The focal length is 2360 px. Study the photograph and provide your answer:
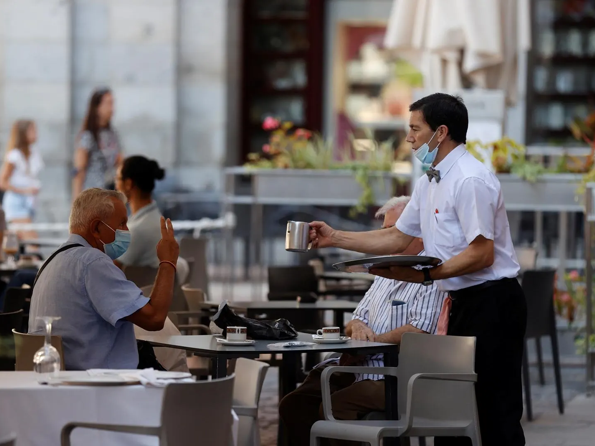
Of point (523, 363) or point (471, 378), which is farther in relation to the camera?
point (523, 363)

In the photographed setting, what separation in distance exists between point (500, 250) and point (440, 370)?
2.23 ft

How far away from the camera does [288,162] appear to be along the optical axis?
2031cm

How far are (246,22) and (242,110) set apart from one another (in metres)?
1.12

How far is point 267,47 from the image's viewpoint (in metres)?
30.5

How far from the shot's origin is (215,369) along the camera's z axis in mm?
9247

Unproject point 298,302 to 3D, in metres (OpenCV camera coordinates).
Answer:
(0.01, 0.45, 13.47)

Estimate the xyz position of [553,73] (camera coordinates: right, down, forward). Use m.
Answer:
(3.19, -1.86, 29.51)

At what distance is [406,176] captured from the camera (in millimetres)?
19872

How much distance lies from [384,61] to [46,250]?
808 centimetres

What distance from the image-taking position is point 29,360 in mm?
8933

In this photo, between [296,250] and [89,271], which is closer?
[89,271]

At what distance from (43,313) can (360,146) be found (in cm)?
1285

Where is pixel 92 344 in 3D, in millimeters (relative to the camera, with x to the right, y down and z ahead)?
(-779, 463, 8991)

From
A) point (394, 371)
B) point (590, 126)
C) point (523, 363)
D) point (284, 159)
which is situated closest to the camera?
point (394, 371)

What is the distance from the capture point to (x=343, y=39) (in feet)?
103

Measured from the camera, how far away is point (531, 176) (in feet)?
60.5

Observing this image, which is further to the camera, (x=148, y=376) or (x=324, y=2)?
(x=324, y=2)

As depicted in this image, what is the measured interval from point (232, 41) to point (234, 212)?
4.09 metres

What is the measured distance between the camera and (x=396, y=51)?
22.3 metres

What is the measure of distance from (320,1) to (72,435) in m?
23.3

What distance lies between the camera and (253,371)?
27.9 feet

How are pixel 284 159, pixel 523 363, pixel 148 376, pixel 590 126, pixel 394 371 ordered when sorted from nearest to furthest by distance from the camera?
pixel 148 376 < pixel 394 371 < pixel 523 363 < pixel 284 159 < pixel 590 126
